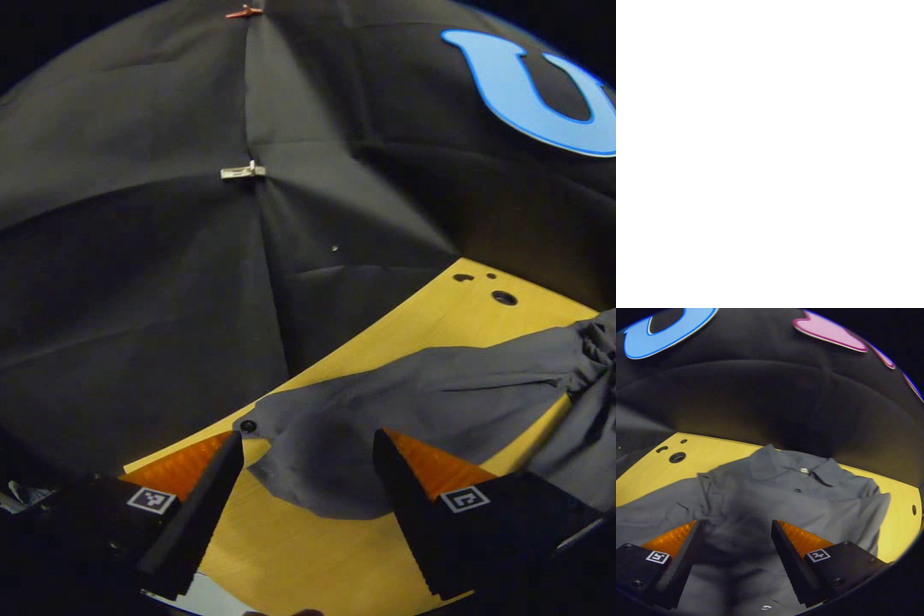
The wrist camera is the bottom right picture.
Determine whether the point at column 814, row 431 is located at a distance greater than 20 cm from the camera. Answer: yes
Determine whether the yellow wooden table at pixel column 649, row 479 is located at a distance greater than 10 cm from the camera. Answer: yes
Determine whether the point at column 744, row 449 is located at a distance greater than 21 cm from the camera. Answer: yes
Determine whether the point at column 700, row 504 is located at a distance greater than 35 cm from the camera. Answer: no
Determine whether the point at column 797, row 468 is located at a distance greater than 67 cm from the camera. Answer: no
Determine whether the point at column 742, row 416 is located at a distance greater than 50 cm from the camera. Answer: no
